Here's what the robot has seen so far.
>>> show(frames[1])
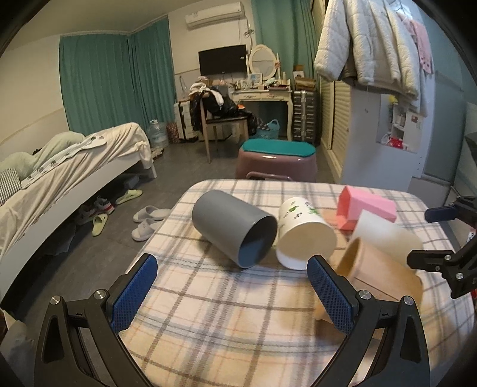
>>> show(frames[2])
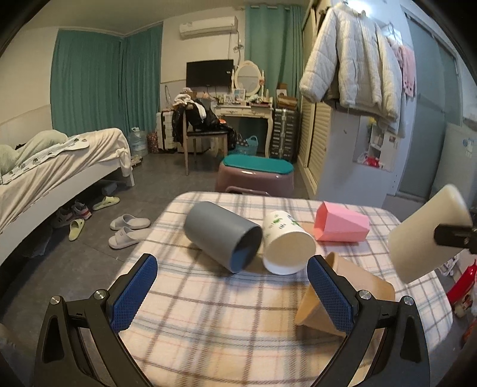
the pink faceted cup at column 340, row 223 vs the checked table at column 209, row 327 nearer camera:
The checked table.
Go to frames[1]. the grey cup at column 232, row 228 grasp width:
65 millimeters.
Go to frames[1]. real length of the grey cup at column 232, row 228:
116 millimeters.
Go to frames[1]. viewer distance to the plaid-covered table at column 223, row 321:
164 millimeters.
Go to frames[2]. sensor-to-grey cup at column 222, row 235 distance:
220 millimeters.
